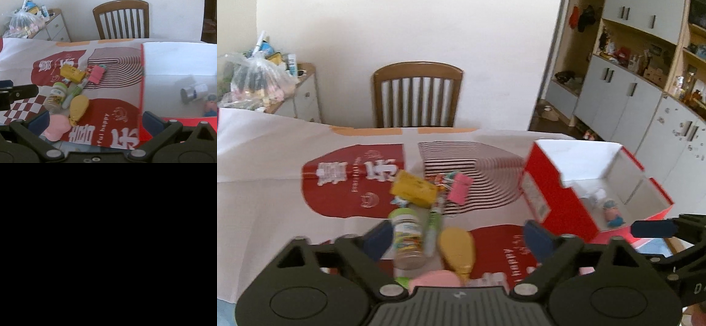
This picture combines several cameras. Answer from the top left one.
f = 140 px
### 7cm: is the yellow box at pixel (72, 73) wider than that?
No

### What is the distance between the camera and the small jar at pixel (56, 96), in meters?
Approximately 0.370m

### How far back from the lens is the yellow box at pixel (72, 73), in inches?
Approximately 16.8in

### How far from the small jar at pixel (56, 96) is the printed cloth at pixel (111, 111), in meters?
Approximately 0.149m

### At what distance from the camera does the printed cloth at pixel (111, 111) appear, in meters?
Approximately 0.341m

